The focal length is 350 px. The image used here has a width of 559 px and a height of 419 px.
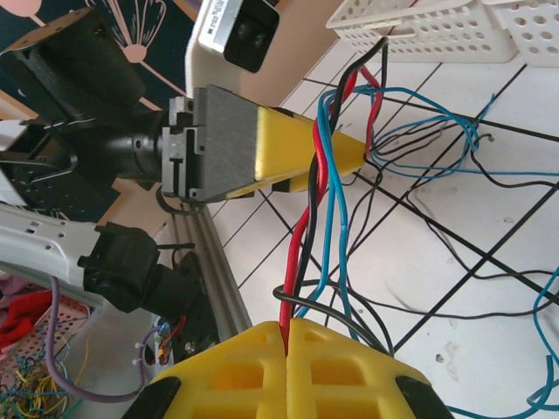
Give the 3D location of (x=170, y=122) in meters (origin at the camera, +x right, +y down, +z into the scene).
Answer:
(-0.063, -0.053, 0.200)

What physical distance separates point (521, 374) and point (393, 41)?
364mm

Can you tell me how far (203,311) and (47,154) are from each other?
0.26 metres

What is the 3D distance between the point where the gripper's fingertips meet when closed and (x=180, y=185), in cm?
12.7

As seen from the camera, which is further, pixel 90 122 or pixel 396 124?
pixel 396 124

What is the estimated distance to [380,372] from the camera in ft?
0.21

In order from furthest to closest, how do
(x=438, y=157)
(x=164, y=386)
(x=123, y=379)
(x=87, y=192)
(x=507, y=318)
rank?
1. (x=123, y=379)
2. (x=438, y=157)
3. (x=87, y=192)
4. (x=507, y=318)
5. (x=164, y=386)

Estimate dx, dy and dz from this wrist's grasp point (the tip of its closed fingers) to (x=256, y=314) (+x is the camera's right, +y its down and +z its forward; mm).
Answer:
(-27, 77, 285)

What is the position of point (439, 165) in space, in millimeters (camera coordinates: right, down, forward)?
(146, -44, 313)

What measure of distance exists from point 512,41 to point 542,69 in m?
0.04

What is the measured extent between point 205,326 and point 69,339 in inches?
20.99

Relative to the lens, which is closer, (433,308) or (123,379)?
(433,308)

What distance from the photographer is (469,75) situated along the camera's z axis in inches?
13.65

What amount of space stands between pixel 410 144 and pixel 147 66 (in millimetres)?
508

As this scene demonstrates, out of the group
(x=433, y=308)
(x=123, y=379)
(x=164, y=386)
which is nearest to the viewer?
(x=164, y=386)

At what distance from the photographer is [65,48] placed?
197mm

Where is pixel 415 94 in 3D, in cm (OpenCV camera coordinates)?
(15.1, -13.1, 38.0)

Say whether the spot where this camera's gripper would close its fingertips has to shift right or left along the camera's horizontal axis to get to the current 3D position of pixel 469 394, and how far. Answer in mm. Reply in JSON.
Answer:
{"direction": "right", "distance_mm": 111}

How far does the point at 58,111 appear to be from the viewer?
0.23m

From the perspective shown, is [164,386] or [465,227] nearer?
[164,386]

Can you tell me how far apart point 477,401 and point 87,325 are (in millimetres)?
777

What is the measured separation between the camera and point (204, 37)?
20.8cm

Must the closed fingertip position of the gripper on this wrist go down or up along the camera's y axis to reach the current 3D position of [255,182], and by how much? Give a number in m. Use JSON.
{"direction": "up", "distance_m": 0.049}

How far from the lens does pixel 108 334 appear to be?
638 mm

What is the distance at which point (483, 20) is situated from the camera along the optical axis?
0.29 m

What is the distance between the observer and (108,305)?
72.3cm

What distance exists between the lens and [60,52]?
0.20 metres
